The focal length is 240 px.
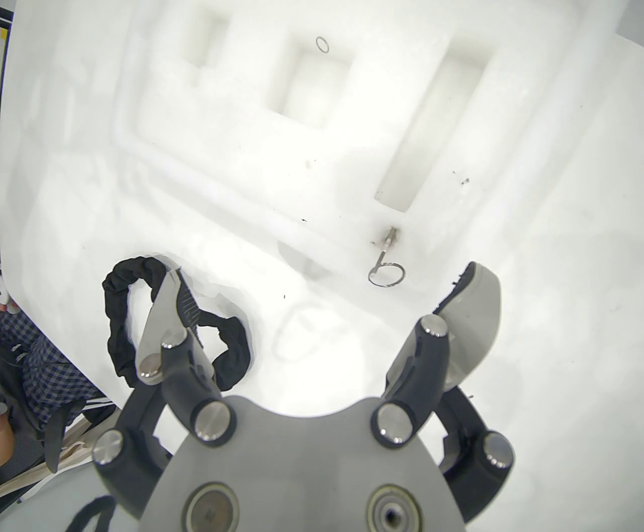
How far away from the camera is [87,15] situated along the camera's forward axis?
0.240 meters

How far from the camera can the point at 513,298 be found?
15.7 centimetres

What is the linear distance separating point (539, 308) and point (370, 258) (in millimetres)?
125

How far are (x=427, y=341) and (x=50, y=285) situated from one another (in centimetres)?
55.3

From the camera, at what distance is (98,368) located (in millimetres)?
365

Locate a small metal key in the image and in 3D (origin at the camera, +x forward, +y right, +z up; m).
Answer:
(383,256), at (0.150, 0.046, 0.000)

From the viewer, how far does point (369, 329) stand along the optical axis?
198mm

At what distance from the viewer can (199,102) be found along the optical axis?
0.176m

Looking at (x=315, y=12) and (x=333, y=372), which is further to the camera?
(x=333, y=372)

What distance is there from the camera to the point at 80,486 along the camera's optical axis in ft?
1.084

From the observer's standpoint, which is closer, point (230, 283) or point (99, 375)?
point (230, 283)

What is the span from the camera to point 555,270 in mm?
145

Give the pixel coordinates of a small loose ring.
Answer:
[323,43]

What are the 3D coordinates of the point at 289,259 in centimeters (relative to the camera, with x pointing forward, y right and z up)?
(21.2, -1.9, -0.3)

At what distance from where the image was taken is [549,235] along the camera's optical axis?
5.62 inches

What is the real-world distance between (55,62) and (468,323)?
1.670ft

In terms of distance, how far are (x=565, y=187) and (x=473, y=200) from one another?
7.4 centimetres

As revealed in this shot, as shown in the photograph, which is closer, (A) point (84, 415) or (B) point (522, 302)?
(B) point (522, 302)

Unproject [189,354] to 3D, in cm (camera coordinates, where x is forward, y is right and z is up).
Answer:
(8.0, -4.0, -3.3)
